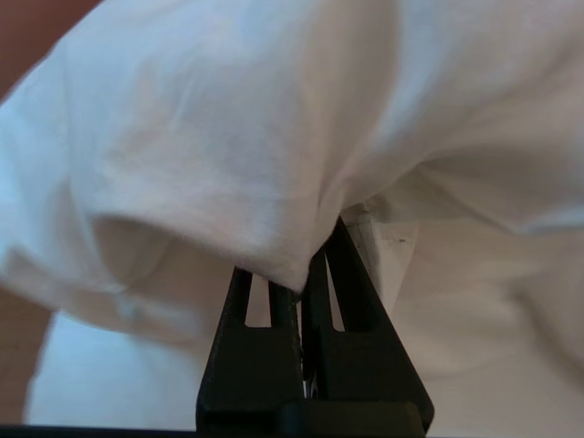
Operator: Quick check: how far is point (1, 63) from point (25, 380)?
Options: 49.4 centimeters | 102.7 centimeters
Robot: 102.7 centimeters
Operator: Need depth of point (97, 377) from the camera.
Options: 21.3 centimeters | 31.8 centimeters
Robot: 21.3 centimeters
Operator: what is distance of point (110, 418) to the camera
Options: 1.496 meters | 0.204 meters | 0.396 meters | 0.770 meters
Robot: 0.204 meters
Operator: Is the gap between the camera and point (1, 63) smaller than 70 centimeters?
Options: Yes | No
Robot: No
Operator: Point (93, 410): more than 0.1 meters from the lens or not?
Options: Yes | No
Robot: Yes
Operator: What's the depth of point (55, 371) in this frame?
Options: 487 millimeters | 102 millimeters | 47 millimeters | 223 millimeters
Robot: 223 millimeters
